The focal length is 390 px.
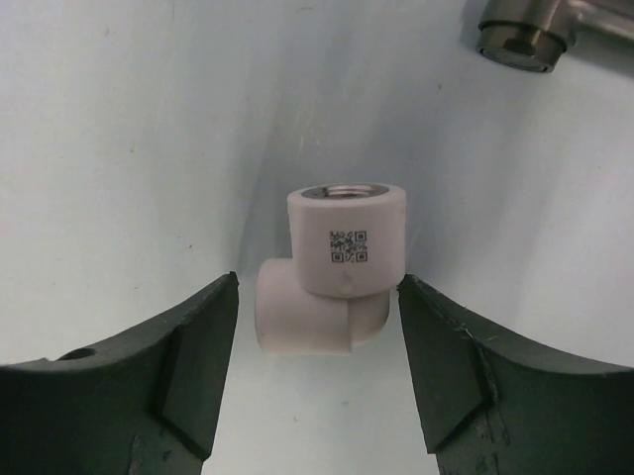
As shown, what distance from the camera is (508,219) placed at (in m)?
0.141

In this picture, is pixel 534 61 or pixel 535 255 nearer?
pixel 534 61

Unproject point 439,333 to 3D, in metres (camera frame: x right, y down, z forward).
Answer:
(0.030, 0.024, 0.100)

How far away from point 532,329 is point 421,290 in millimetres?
63

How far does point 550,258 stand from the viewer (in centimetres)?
14.4

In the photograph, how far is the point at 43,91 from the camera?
0.464 ft

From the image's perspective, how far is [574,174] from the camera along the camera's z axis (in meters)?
0.135

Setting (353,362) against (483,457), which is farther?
(353,362)

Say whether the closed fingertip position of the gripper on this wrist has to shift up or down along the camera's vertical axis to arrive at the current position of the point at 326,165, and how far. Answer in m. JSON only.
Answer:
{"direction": "up", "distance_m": 0.044}

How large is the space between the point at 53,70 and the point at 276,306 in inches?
4.66

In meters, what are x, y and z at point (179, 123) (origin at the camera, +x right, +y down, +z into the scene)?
(-0.052, -0.043, 0.141)

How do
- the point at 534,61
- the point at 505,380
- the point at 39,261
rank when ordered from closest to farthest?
1. the point at 505,380
2. the point at 534,61
3. the point at 39,261

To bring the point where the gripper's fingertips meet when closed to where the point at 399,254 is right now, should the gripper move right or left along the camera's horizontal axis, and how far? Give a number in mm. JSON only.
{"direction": "right", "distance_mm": 26}

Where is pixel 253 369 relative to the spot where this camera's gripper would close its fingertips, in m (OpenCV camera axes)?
(-0.028, 0.039, 0.017)

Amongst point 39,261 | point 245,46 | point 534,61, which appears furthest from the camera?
point 39,261

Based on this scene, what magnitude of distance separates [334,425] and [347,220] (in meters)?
0.108

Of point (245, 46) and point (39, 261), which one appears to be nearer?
point (245, 46)

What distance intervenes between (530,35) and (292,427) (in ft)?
0.562

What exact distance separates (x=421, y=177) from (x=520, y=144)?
3.5 cm

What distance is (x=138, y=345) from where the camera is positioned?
3.19 inches

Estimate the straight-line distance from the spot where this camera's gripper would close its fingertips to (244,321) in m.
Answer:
0.037

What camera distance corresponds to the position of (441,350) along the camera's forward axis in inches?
3.85

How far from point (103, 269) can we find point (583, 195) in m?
0.188

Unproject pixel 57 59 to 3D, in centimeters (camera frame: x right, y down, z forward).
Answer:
(-9.5, -6.5, 13.8)

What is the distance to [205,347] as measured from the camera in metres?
0.109

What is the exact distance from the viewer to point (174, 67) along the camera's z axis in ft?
0.446

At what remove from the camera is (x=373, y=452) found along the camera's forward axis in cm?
17.4
